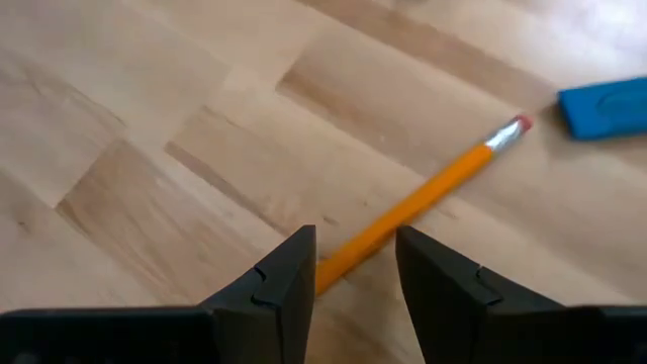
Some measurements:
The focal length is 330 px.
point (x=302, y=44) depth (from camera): 14.6 centimeters
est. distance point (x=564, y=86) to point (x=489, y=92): 2.9 centimeters
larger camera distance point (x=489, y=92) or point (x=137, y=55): point (x=137, y=55)
